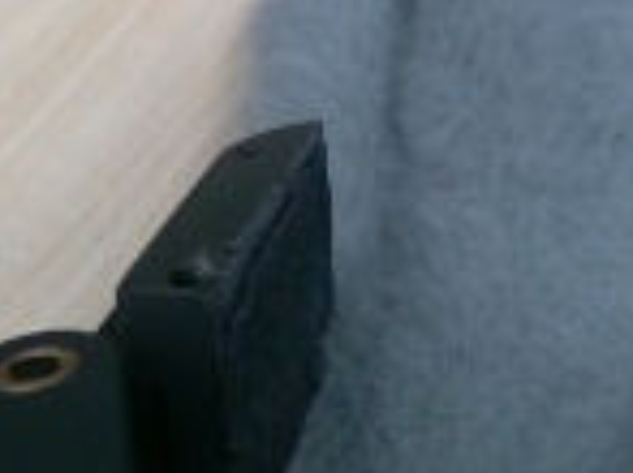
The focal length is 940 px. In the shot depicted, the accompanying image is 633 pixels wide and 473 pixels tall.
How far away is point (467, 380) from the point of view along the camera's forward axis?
0.110 metres

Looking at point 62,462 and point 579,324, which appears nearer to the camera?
point 62,462

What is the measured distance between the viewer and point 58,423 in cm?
6.9

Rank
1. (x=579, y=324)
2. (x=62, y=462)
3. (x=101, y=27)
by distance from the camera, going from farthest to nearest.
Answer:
(x=101, y=27) → (x=579, y=324) → (x=62, y=462)

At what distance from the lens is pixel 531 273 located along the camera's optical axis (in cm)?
11.5

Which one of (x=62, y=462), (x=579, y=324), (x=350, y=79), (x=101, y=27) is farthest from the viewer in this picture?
(x=101, y=27)

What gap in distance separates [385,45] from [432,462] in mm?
66

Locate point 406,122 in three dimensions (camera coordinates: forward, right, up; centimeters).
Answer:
(13.6, 1.3, 1.7)

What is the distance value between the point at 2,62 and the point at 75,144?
2.2 cm

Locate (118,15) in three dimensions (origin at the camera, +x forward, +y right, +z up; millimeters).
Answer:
(168, -34, 39)

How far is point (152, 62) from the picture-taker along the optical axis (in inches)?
6.43

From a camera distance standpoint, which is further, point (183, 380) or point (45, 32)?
point (45, 32)

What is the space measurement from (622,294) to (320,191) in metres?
0.039

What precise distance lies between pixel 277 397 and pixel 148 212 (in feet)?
0.232

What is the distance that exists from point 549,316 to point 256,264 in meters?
0.044

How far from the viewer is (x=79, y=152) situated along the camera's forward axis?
6.30 inches

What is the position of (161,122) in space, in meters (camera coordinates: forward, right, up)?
(0.159, -0.025, 0.019)

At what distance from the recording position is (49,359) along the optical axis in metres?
0.076

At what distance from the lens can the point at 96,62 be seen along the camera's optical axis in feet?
0.542

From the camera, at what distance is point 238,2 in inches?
6.48

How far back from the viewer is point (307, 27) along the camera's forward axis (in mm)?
144

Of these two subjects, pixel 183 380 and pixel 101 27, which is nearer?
pixel 183 380
